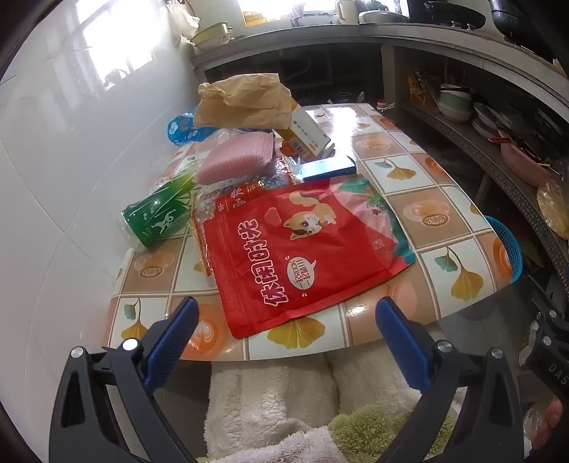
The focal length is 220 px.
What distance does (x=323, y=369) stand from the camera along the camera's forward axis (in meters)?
0.224

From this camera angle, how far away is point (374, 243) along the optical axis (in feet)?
0.692

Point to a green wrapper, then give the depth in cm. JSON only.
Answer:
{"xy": [160, 214], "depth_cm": 27.1}

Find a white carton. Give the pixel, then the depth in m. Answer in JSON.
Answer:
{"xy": [308, 134], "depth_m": 0.341}

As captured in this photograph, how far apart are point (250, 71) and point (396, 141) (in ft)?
4.217

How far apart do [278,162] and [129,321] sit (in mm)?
289

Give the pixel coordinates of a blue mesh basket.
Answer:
(515, 250)

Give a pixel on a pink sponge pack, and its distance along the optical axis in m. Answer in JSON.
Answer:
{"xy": [238, 157], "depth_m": 0.245}

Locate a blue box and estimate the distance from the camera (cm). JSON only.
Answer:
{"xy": [325, 169], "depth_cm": 26.5}

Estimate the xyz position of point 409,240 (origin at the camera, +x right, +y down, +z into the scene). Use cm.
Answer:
(14.4, 0.1, 22.2)

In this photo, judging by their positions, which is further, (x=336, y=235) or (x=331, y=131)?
(x=331, y=131)

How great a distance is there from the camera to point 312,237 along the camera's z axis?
0.220 metres

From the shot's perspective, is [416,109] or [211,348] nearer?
[211,348]

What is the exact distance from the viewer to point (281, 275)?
211 mm

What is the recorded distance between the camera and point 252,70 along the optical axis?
112.6 cm

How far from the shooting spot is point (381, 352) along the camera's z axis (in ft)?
0.674

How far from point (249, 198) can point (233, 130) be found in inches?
5.69

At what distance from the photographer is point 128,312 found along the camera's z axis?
0.225 metres

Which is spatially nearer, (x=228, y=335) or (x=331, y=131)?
(x=228, y=335)

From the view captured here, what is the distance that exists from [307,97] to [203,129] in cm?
128.6

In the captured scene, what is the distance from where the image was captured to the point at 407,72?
0.697 metres

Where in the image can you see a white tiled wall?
[71,178]

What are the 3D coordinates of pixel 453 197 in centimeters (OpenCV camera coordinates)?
(24.6, -6.2, 24.5)
